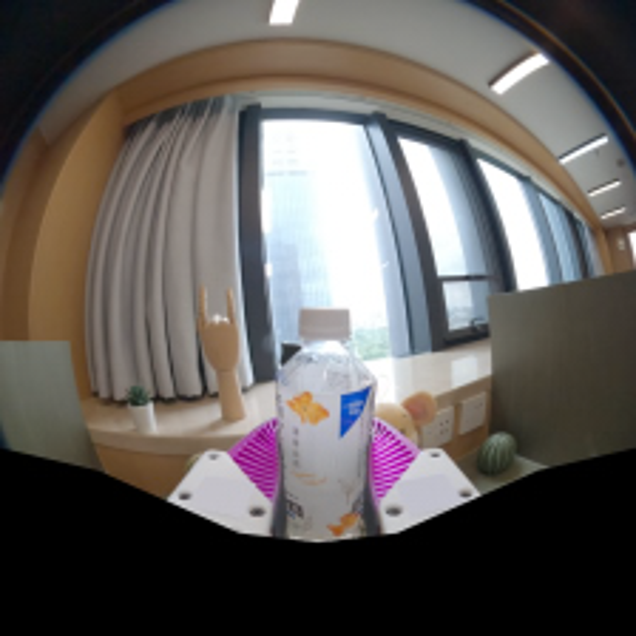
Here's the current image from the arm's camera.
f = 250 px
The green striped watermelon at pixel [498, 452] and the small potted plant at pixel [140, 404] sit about 74 centimetres from each other.
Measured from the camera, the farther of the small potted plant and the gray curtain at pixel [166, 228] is the gray curtain.
